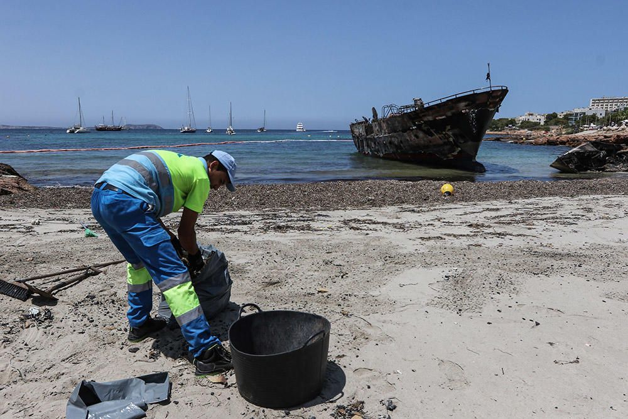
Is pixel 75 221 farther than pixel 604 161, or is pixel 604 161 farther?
pixel 604 161

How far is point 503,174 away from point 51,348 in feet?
68.7

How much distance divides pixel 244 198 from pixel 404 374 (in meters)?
8.36

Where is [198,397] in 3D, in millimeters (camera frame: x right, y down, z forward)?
(-683, 1107, 2666)

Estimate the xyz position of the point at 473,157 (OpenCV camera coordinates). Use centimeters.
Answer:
(824, -270, 2341)

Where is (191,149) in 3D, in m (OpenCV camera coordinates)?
(-10.98, -5.36, 40.62)

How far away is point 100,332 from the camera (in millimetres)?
3445

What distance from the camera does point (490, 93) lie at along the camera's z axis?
72.1 ft

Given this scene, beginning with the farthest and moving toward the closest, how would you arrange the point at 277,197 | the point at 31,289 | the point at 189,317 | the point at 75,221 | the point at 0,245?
the point at 277,197, the point at 75,221, the point at 0,245, the point at 31,289, the point at 189,317

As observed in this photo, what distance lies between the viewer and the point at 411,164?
25516mm

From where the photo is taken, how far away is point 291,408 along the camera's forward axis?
257 cm

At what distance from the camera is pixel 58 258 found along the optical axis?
511 cm

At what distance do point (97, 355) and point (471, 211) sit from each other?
7219mm

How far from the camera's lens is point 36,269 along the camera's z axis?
4.72m

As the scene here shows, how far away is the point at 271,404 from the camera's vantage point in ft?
8.36

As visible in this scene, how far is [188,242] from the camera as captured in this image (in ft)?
10.0

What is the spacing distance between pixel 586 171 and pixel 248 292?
74.4 feet

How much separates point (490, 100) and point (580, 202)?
1391 centimetres

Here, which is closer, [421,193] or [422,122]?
[421,193]

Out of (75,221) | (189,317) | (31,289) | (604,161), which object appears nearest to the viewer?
(189,317)

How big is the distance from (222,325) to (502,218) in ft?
19.0

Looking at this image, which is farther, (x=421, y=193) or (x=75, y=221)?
(x=421, y=193)

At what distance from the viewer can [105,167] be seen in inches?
821
